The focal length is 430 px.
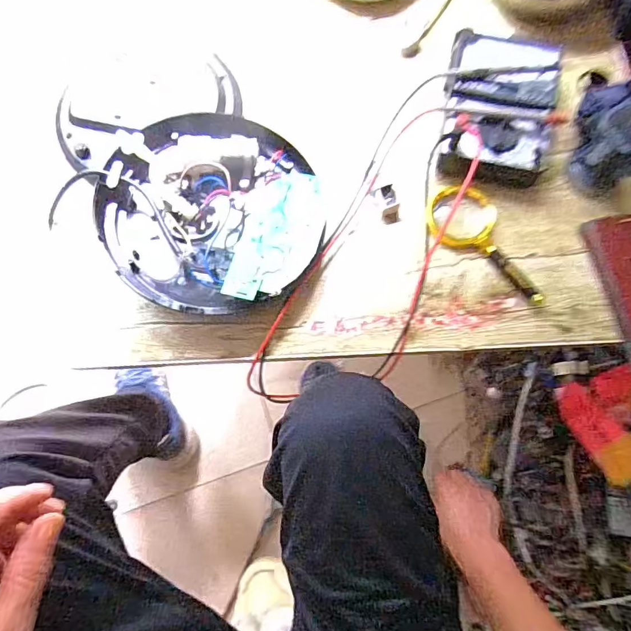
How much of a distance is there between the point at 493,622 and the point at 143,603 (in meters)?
0.369

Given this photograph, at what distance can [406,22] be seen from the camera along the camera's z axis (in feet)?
1.813

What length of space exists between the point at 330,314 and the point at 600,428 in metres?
0.501

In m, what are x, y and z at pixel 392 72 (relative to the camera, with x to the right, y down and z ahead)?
(0.094, -0.298, 0.532)

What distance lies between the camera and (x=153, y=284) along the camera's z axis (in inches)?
16.45

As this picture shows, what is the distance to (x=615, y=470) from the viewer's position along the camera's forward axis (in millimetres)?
635

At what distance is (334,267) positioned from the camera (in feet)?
1.513

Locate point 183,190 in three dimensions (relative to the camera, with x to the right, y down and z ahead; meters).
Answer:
(-0.135, -0.128, 0.444)

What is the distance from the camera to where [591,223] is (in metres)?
0.454

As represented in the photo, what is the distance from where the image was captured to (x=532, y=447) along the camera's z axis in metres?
0.742

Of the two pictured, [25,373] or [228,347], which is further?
[25,373]

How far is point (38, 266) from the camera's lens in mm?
1037

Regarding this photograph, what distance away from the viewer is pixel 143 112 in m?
0.493

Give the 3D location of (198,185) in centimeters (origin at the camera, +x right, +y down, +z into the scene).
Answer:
(-12.0, -13.3, 44.2)

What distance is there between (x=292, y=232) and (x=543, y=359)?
1.867ft

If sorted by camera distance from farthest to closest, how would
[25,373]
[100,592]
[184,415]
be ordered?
[25,373] → [184,415] → [100,592]

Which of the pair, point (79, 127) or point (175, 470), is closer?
point (79, 127)

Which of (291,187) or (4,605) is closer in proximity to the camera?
(4,605)

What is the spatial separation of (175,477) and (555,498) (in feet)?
2.221

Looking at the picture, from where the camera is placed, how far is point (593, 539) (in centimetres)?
68.8

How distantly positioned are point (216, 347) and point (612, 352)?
60.2 cm

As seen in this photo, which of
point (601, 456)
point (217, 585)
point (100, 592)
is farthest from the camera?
point (217, 585)

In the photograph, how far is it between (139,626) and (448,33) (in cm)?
72.8
